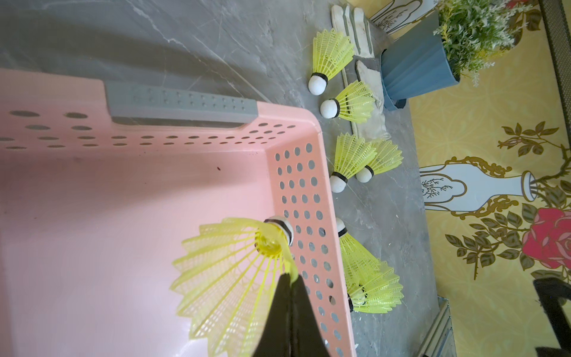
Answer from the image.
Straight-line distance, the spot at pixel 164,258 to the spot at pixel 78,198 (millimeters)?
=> 69 mm
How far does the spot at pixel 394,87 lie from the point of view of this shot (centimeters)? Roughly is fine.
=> 43 cm
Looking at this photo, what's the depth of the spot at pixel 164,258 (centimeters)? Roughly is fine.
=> 16 cm
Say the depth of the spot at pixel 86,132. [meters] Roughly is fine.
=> 0.11 m
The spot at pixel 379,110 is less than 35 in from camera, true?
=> Yes
